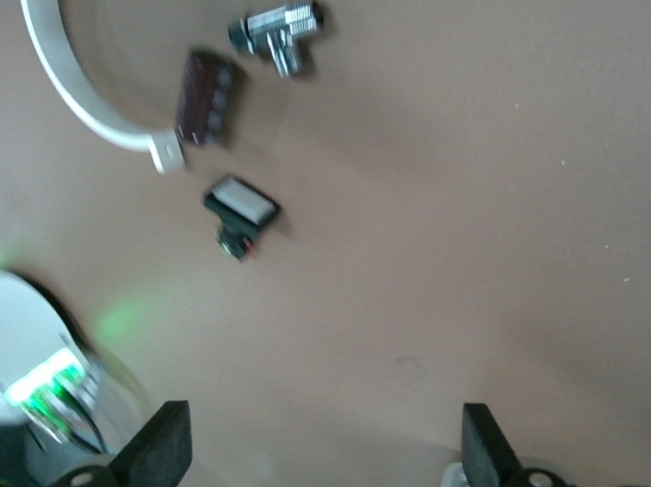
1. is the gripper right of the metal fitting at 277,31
yes
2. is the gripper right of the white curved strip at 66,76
yes
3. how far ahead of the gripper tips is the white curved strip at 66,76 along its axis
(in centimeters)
around 21.3 centimeters
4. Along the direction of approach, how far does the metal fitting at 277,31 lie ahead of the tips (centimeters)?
around 12.6 centimeters
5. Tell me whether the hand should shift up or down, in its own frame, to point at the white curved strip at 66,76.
up
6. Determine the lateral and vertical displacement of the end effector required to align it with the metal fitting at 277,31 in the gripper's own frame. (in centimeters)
left: 3.7 centimeters, up: 18.5 centimeters
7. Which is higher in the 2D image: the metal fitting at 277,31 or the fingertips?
the metal fitting at 277,31
